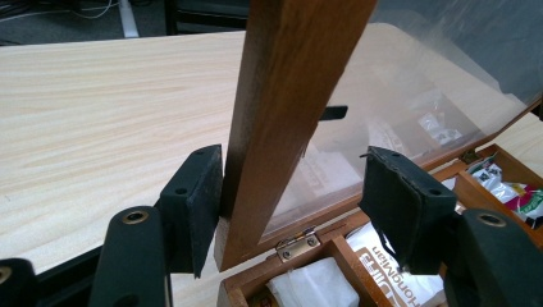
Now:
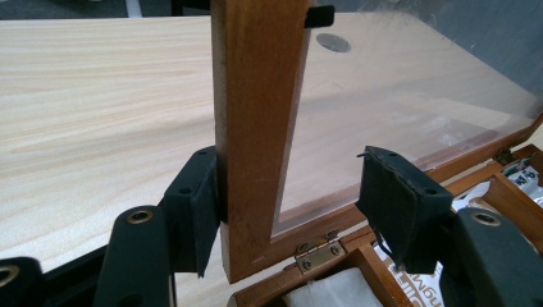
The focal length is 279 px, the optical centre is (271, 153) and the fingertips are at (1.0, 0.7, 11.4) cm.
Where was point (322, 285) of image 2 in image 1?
[300, 273]
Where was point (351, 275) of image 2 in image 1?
[326, 264]
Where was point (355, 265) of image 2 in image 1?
[330, 255]
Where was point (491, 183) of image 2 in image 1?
[456, 180]
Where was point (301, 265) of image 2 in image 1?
[281, 255]
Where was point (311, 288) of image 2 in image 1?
[291, 275]
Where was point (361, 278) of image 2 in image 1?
[335, 266]
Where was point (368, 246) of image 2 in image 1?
[339, 237]
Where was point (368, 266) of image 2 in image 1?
[340, 255]
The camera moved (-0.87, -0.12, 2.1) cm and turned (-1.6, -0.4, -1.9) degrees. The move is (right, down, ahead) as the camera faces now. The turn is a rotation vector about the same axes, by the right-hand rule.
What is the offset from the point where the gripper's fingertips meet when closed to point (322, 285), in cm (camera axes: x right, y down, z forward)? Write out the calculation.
In image 1: (300, 273)
Lens distortion: small
Without the rotation = (300, 273) rotated by (1.6, 0.4, 1.9) degrees = (298, 265)
Disparity in x = 298 - 322 = -24 px
Pixels from centre = 298 - 271 = 27 px
Depth = (focal length × move right - pixels from centre × move ahead) / disparity = (279 × (-0.87) - 27 × 2.1) / (-24) = (-242.73 - 56.7) / (-24) = -299.43 / (-24) = 12.5 cm
Right of the camera = (x - centre x) × depth / focal length = (322 - 271) × 12.5 / 279 = 2.3 cm
Down from the camera = (y - centre y) × depth / focal length = (285 - 153) × 12.5 / 279 = 5.9 cm
Offset = (right, down, depth) - fingertips = (2.3, 5.9, 12.5) - (1.0, 0.7, 11.4) = (1.3, 5.2, 1.1) cm
Between the fingers? no
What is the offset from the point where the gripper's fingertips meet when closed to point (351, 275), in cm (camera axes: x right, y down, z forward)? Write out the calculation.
In image 1: (326, 264)
Lens distortion: small
Without the rotation = (326, 264) rotated by (1.6, 0.4, 1.9) degrees = (324, 257)
Disparity in x = 324 - 351 = -27 px
Pixels from centre = 324 - 271 = 53 px
Depth = (focal length × move right - pixels from centre × move ahead) / disparity = (279 × (-0.87) - 53 × 2.1) / (-27) = (-242.73 - 111.3) / (-27) = -354.03 / (-27) = 13.1 cm
Right of the camera = (x - centre x) × depth / focal length = (351 - 271) × 13.1 / 279 = 3.8 cm
Down from the camera = (y - centre y) × depth / focal length = (275 - 153) × 13.1 / 279 = 5.7 cm
Offset = (right, down, depth) - fingertips = (3.8, 5.7, 13.1) - (1.0, 0.7, 11.4) = (2.8, 5.0, 1.7) cm
Between the fingers? no
